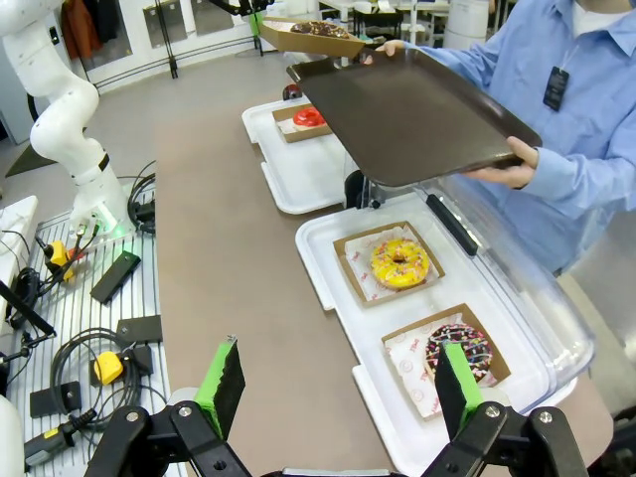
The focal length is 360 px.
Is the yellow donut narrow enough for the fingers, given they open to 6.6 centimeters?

No

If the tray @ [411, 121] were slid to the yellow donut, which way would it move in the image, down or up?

Down

